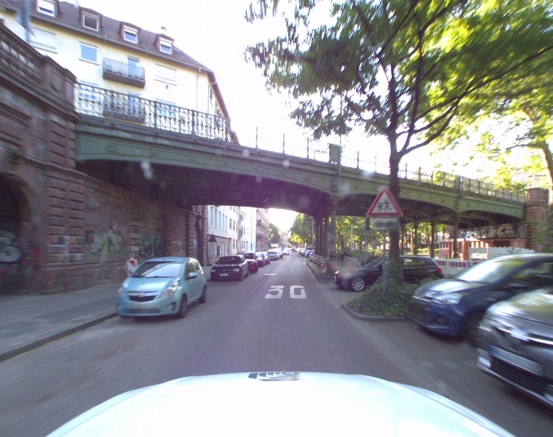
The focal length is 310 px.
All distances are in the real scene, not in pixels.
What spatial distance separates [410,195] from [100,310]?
20.6 meters

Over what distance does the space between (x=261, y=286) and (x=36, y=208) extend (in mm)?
8977

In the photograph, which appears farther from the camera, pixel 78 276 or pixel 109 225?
pixel 109 225

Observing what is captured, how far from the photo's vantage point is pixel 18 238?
10235 millimetres

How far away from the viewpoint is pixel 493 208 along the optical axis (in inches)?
1153

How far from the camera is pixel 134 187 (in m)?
17.4

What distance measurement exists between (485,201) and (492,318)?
2977 centimetres

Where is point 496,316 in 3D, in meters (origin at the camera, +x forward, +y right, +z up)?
(3.44, 2.43, -1.08)

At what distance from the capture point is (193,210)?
82.0 ft

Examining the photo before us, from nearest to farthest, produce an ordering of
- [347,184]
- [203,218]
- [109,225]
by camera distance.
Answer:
1. [109,225]
2. [347,184]
3. [203,218]

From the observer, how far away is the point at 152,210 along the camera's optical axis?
1780cm

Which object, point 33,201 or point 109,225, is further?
point 109,225

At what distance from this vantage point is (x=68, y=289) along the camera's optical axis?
10.6 meters

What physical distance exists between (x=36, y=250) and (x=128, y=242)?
201 inches

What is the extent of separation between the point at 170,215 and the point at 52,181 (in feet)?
31.4

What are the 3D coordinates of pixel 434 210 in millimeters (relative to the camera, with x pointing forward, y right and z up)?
(29893, 14689, 630)

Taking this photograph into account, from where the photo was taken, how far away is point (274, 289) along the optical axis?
1332cm

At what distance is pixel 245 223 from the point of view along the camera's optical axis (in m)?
61.5

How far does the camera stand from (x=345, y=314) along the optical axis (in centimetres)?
763

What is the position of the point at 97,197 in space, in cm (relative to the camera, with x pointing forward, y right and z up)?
(1287, -736, 81)

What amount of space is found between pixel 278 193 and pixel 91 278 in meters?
11.8

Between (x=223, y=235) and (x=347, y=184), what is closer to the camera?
(x=347, y=184)

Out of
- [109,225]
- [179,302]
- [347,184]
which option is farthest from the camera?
[347,184]
